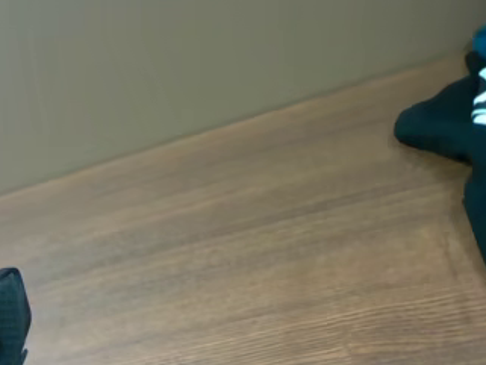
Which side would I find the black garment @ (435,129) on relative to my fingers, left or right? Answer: right
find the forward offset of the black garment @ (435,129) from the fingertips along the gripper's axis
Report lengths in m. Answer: 0.322
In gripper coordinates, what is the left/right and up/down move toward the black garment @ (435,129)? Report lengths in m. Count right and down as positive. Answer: (0.141, 0.122)
